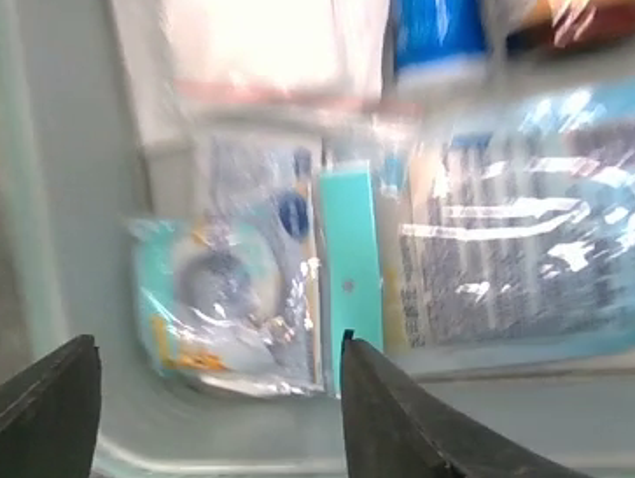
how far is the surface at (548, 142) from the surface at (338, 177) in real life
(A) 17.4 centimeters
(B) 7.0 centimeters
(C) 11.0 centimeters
(B) 7.0 centimeters
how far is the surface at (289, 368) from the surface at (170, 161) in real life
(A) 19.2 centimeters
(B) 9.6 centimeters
(B) 9.6 centimeters
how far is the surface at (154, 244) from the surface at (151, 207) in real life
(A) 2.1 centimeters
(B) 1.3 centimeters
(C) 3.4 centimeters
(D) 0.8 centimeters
(C) 3.4 centimeters
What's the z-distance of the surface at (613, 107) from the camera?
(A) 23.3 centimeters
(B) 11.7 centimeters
(A) 23.3 centimeters
